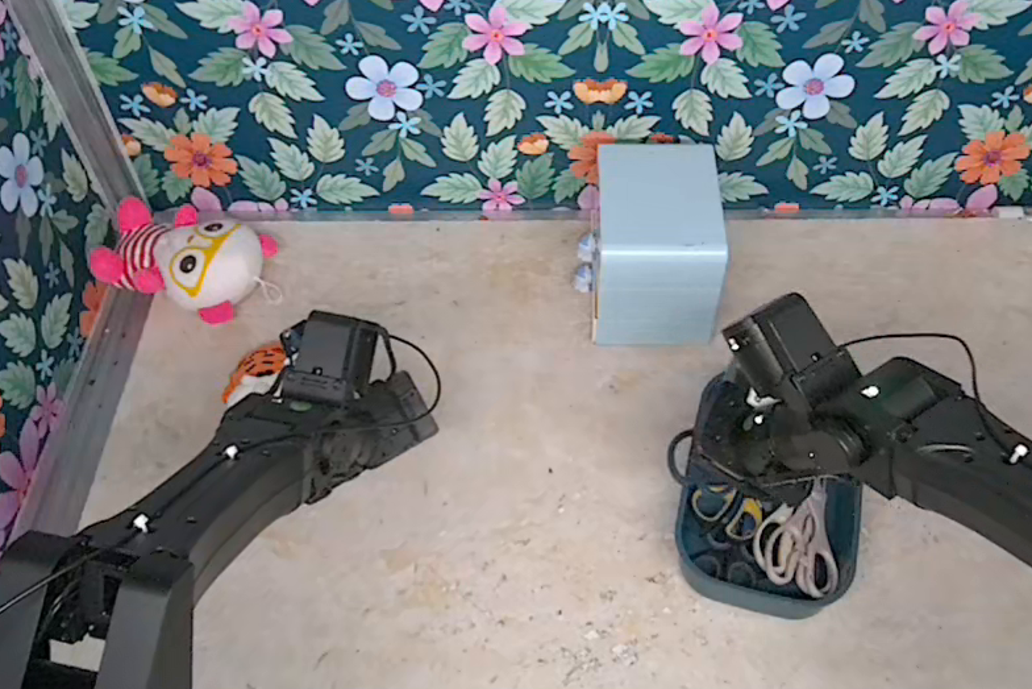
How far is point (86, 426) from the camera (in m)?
1.059
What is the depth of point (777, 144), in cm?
119.3
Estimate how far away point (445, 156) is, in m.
1.198
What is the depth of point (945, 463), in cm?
56.1
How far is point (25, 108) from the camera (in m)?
1.044
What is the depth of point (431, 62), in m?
1.104
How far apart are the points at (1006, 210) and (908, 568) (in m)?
0.545
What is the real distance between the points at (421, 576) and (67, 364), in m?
0.522
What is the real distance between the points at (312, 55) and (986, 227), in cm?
86.1
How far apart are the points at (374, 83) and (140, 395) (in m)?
0.439
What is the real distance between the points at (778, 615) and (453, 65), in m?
0.682
